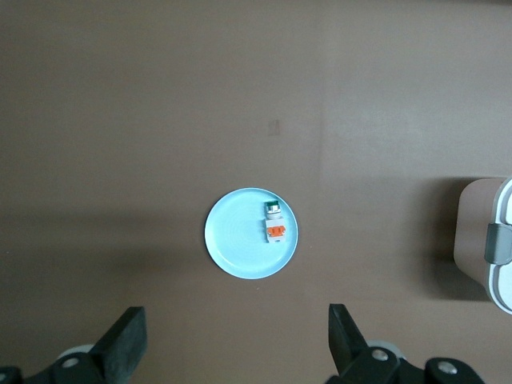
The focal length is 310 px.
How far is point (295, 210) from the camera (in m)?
0.629
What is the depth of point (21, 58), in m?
0.602
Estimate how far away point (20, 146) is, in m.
0.619
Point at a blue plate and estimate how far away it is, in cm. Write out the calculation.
Position in the image: (238, 247)
Endpoints: (205, 233), (298, 233)
Span in pixels = 298 - 205 = 93 px
True span: about 18.7 cm
Depth = focal length * true span / span in pixels = 310 * 18.7 / 93 = 62.3 cm
